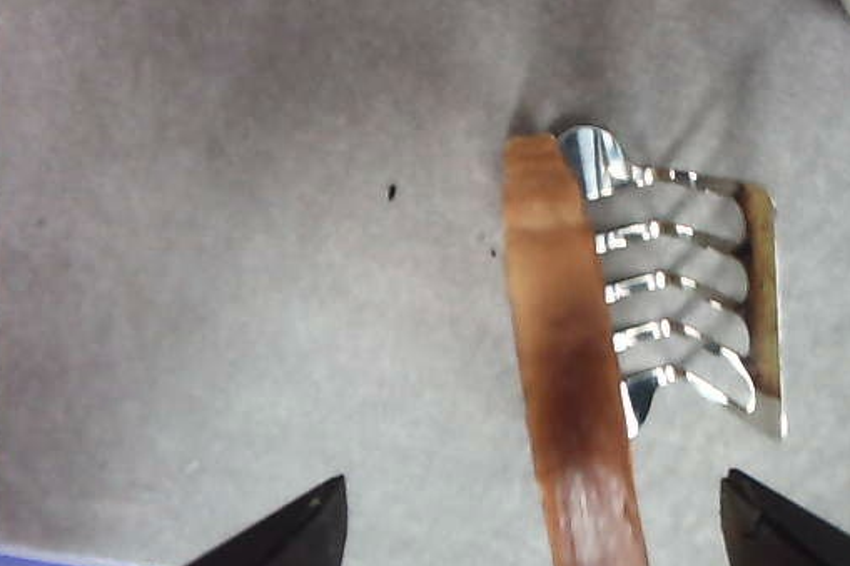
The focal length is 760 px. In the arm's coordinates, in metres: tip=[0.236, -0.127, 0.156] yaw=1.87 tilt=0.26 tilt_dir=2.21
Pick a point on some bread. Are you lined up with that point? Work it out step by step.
Bread: at (573, 393)
Where the gripper would land: (432, 319)
Error right in the image ≈ 0.010 m
Error up in the image ≈ 0.018 m (measured in the arm's xy plane; from this camera angle, the point appears below the landing spot)
Image right, in the arm's axes = (cos(yaw), sin(yaw)) = (cos(1.87), sin(1.87)) = (-0.295, 0.956)
Image up, in the arm's axes = (-sin(yaw), cos(yaw)) = (-0.956, -0.295)
Move = error right · image right + error up · image up = 0.010 · (-0.295, 0.956) + 0.018 · (-0.956, -0.295) = (-0.020, 0.004) m
Target = tip + move = (0.236, -0.127) + (-0.020, 0.004) = (0.216, -0.123) m
Length of the move = √((-0.020)² + 0.004²) = 0.02040 m
Lined up (within 0.02 m)? 0.02040 ≥ 0.02, so no
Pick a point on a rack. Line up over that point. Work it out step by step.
Rack: at (762, 298)
Where the gripper would land: (432, 319)
Error right in the image ≈ 0.099 m
Error up in the image ≈ 0.011 m
Image right, in the arm's axes = (cos(yaw), sin(yaw)) = (cos(1.87), sin(1.87)) = (-0.295, 0.956)
Image up, in the arm's axes = (-sin(yaw), cos(yaw)) = (-0.956, -0.295)
Move = error right · image right + error up · image up = 0.099 · (-0.295, 0.956) + 0.011 · (-0.956, -0.295) = (-0.040, 0.091) m
Target = tip + move = (0.236, -0.127) + (-0.040, 0.091) = (0.196, -0.036) m
Length of the move = √((-0.040)² + 0.091²) = 0.099 m
Lined up before the move (within 0.02 m)? 0.099 ≥ 0.02, so no
